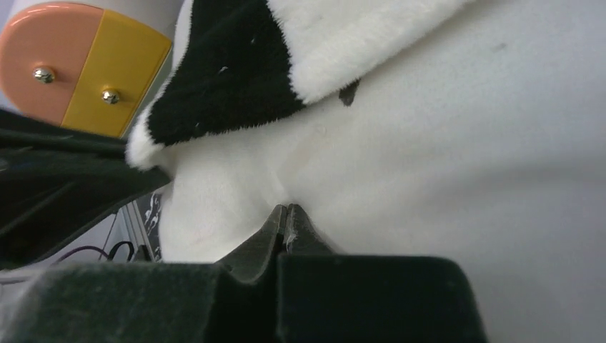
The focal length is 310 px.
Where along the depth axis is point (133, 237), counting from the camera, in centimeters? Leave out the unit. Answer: 66.5
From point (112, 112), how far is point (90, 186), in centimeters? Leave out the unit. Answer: 39.3
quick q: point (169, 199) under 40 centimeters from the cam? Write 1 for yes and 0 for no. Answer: 1
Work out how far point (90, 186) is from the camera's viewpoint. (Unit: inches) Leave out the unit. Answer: 5.1
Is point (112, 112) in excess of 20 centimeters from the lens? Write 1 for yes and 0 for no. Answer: 1
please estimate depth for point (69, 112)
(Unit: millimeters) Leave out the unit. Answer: 439
